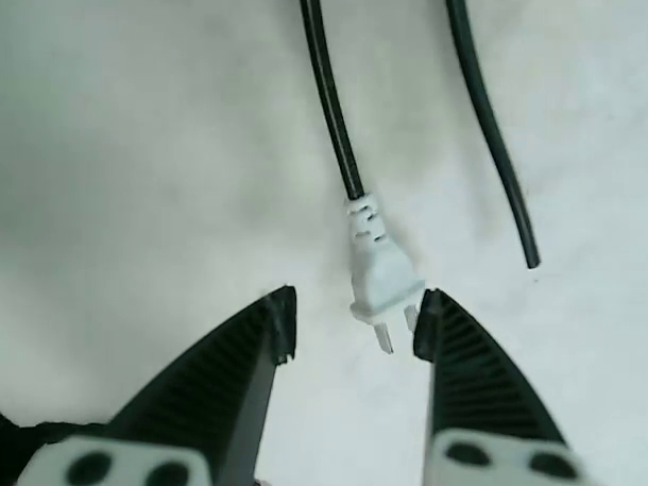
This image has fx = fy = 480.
The camera is separated from the bench @ x=121, y=150 by 14.1 cm.
Looking through the camera, the white two-prong plug @ x=381, y=275 is about 14.4 cm away.
Seen from the camera, the point at x=433, y=151 lies at a depth of 13.4 cm.
